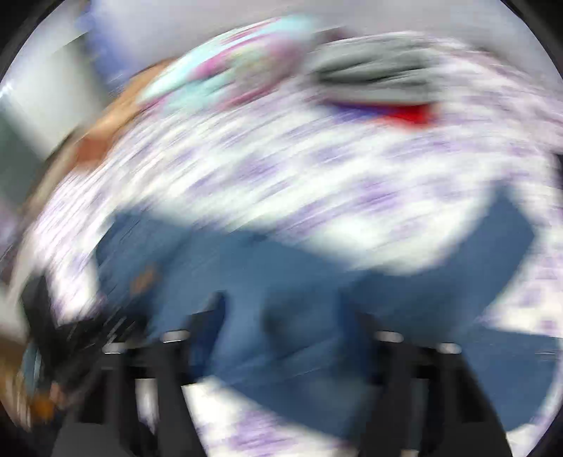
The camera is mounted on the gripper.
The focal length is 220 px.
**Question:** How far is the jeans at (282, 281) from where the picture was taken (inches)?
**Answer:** around 8.4 in

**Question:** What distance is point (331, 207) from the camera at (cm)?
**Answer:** around 24.8 cm

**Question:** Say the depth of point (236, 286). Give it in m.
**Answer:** around 0.216 m

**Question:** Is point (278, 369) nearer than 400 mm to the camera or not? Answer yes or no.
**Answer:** yes

